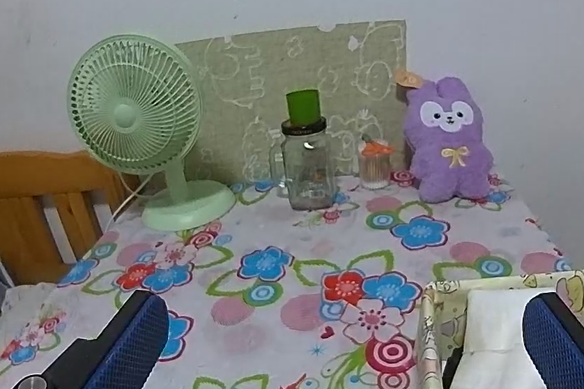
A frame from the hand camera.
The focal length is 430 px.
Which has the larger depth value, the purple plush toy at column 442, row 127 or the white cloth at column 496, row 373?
purple plush toy
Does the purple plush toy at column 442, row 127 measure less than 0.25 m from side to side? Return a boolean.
true
